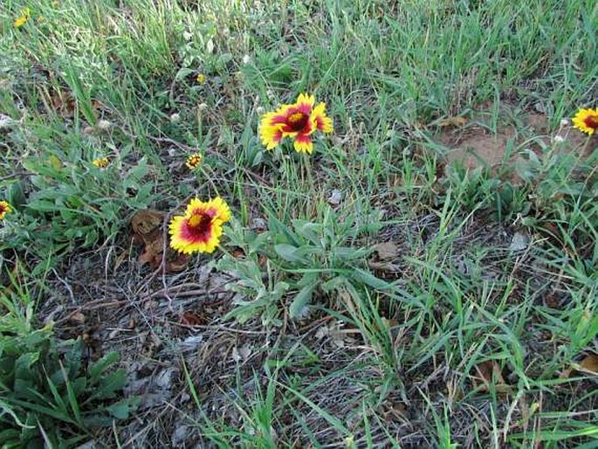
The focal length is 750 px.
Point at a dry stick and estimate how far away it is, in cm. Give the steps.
Location: (183, 293)
Edges: (141, 298), (228, 291)
Apparent span = sqrt((228 - 141)**2 + (298 - 291)**2) = 87 px
Physical span ~ 8.5 cm
Distance = focal length * physical span / apparent span = 750 * 8.5 / 87 = 73.3 cm
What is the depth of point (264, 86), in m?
0.89
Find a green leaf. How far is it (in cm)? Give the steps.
Location: (370, 279)
Edges: (352, 272), (391, 288)
Apparent span = sqrt((391 - 352)**2 + (288 - 272)**2) = 42 px
Physical span ~ 3.8 cm
Distance = focal length * physical span / apparent span = 750 * 3.8 / 42 = 67.9 cm
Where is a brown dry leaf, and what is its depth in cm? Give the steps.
Location: (154, 241)
Edges: (137, 212), (172, 272)
Apparent span = sqrt((172 - 137)**2 + (272 - 212)**2) = 69 px
Physical span ~ 7.1 cm
Distance = focal length * physical span / apparent span = 750 * 7.1 / 69 = 77.2 cm
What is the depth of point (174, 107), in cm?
90.9
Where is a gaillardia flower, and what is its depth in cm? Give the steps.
Location: (295, 124)
Edges: (259, 134), (326, 114)
Apparent span = sqrt((326 - 259)**2 + (134 - 114)**2) = 70 px
Physical span ~ 6.6 cm
Distance = focal length * physical span / apparent span = 750 * 6.6 / 70 = 70.7 cm
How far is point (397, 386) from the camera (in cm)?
62.8
